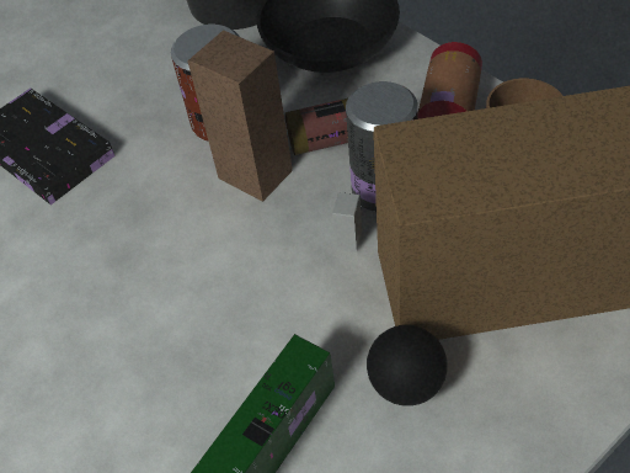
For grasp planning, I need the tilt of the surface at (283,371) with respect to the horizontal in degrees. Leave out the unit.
0
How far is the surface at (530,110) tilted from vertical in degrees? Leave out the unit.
90
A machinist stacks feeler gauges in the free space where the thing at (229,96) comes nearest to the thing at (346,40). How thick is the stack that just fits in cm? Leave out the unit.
10.6
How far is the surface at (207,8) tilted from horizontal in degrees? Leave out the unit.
86
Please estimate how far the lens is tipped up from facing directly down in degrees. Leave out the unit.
38
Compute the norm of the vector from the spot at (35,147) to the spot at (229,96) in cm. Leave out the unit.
27.3
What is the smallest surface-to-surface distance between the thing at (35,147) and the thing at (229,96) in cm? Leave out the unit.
12.6
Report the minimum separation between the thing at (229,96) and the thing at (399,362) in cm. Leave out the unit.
22.0
